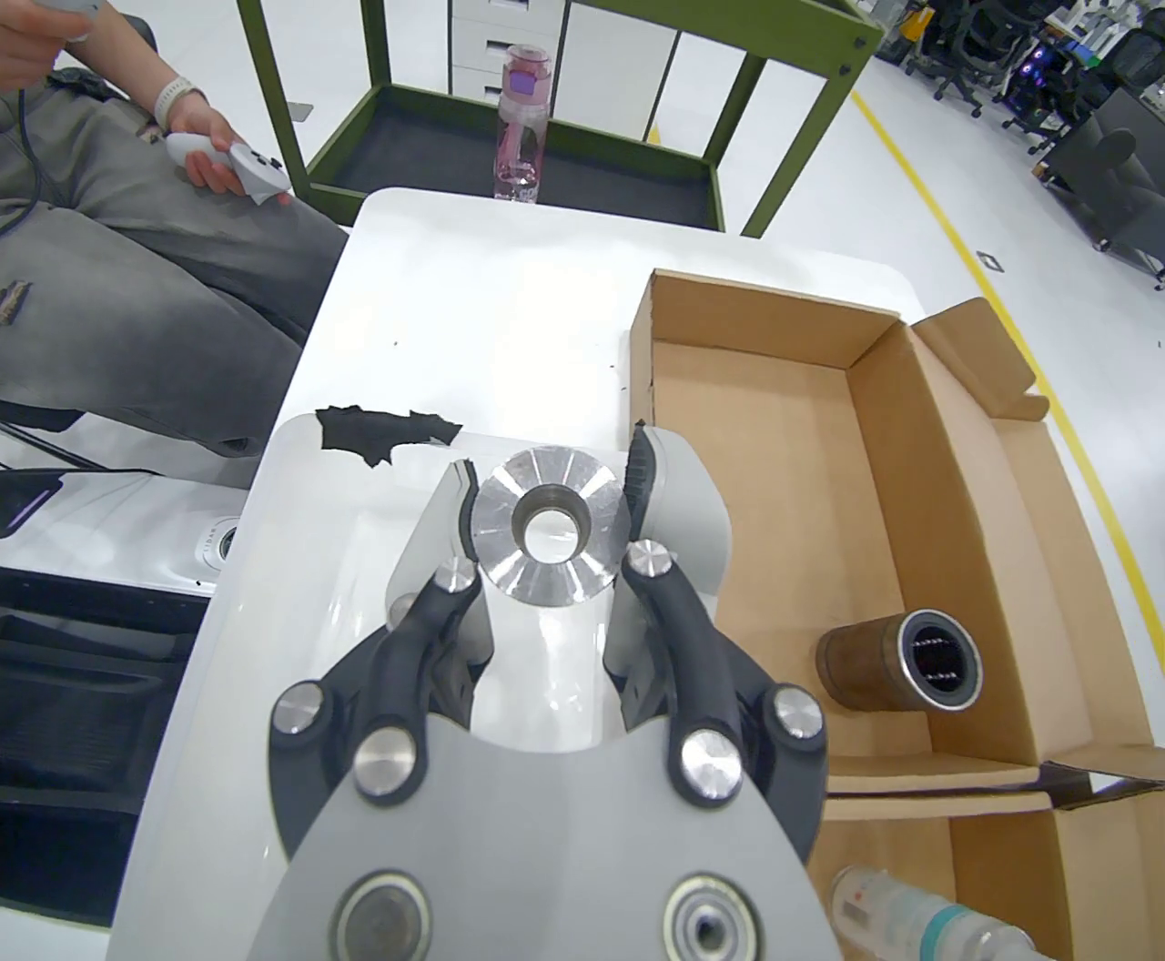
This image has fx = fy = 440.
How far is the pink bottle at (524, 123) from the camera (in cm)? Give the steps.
True span ≈ 7.0 cm
Opposite edges: (499, 121), (546, 125)
Span in pixels = √((546 - 499)² + (125 - 121)²) = 47 px
Depth = focal length × true span / span in pixels = 440 × 7.0 / 47 = 65.5 cm
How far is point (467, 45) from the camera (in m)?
1.382
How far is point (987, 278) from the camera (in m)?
1.694
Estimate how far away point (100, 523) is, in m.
0.464
